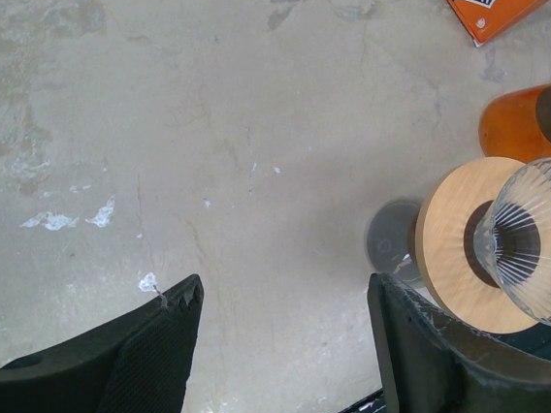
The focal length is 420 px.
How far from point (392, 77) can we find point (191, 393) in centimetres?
35.9

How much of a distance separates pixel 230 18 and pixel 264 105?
0.090 meters

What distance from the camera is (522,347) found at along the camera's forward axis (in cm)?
40.9

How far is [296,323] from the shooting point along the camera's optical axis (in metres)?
0.384

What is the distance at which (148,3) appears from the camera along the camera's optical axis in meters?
0.398

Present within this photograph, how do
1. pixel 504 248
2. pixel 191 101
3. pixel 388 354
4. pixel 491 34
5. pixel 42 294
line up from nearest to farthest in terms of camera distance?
pixel 388 354
pixel 504 248
pixel 42 294
pixel 191 101
pixel 491 34

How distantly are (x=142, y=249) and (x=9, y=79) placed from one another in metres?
0.180

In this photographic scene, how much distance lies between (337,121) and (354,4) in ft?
0.424

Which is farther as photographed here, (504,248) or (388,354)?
(504,248)

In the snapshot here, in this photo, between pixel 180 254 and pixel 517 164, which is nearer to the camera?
pixel 517 164

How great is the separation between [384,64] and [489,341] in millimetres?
391

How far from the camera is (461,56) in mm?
442

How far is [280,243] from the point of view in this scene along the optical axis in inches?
15.34

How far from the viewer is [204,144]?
390mm

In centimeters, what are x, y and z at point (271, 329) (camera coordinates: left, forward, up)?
(0.3, 38.0, -11.1)

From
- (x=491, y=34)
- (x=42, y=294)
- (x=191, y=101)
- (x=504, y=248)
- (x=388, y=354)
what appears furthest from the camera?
(x=491, y=34)

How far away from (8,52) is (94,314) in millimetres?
233

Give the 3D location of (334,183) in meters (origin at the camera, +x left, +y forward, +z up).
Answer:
(-0.058, 0.404, 0.022)

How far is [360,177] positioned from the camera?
408 millimetres

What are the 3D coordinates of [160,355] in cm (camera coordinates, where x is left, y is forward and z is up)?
(2.9, 10.8, -3.8)

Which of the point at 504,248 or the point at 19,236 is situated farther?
the point at 19,236

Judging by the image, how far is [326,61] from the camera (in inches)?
16.43

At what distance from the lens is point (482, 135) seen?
430 millimetres
